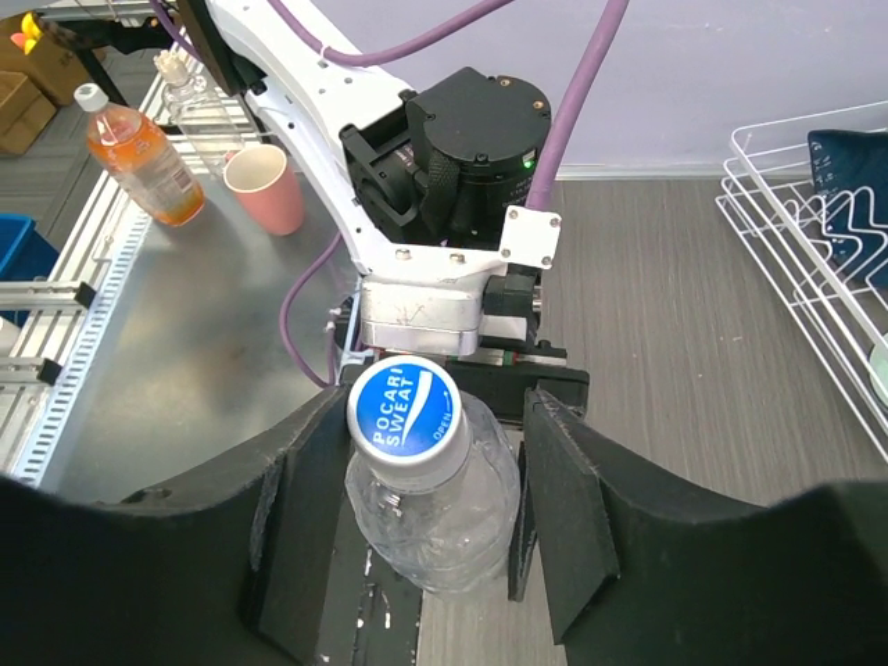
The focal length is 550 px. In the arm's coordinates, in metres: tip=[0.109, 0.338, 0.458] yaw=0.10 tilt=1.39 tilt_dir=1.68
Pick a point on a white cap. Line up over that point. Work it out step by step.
White cap: pixel (411, 433)
Going straight down, the gripper lands at: (435, 397)
Gap right in the image: about -0.004 m
Gap up in the image: about -0.015 m
Image right, in the arm's axes = (cos(yaw), sin(yaw)) = (cos(0.10), sin(0.10)) = (0.995, 0.100)
Image up, in the arm's axes = (-sin(yaw), cos(yaw)) = (-0.100, 0.995)
Move = gap right * image right + gap up * image up = -0.004 * (0.995, 0.100) + (-0.015) * (-0.100, 0.995) = (-0.002, -0.015) m
New position = tip + move = (0.109, 0.338) + (-0.002, -0.015) = (0.107, 0.323) m
Length of the move = sqrt((-0.002)^2 + (-0.015)^2) = 0.015 m
Lined up to begin with (within 0.02 m)? 0.015 < 0.02, so yes
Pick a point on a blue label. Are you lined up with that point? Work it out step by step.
Blue label: pixel (405, 403)
Going straight down, the gripper lands at: (435, 397)
Gap right in the image: about -0.006 m
Gap up in the image: about -0.006 m
Image right, in the arm's axes = (cos(yaw), sin(yaw)) = (cos(0.10), sin(0.10)) = (0.995, 0.100)
Image up, in the arm's axes = (-sin(yaw), cos(yaw)) = (-0.100, 0.995)
Move = gap right * image right + gap up * image up = -0.006 * (0.995, 0.100) + (-0.006) * (-0.100, 0.995) = (-0.005, -0.007) m
New position = tip + move = (0.109, 0.338) + (-0.005, -0.007) = (0.104, 0.331) m
Length of the move = sqrt((-0.005)^2 + (-0.007)^2) = 0.009 m
Lined up (within 0.02 m)? 0.009 < 0.02, so yes
